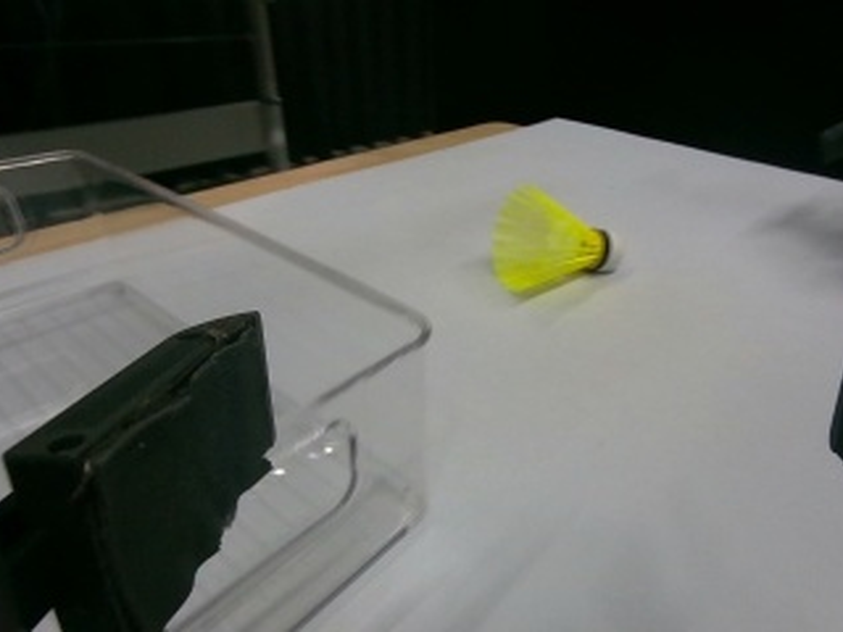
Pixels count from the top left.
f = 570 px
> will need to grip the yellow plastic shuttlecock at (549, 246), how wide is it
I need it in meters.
0.049 meters.
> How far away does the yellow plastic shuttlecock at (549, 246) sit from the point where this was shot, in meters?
0.335 meters.
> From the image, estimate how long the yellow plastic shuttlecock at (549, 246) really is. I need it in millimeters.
74 millimeters.
